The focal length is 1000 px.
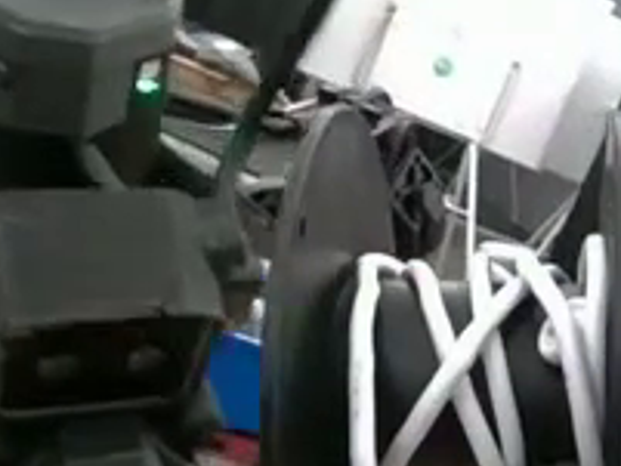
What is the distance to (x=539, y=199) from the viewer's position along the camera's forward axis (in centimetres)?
532.6

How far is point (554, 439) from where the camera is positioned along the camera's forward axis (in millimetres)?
106

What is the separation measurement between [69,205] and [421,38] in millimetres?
4779

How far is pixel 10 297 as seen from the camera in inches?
8.66

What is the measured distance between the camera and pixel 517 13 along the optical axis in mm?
4905

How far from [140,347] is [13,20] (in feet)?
0.265

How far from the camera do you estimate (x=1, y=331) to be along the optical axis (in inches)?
8.61

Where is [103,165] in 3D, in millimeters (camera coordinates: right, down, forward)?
(-51, -16, 274)

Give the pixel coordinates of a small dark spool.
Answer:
[329,405]

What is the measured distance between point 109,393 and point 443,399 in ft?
0.491

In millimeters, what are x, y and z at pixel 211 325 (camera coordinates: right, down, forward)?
(-21, 21, 231)

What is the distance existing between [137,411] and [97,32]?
90mm

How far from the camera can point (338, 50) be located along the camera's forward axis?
4879mm

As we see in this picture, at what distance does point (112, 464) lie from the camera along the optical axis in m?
0.239

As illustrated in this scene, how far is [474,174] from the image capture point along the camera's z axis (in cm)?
510.8
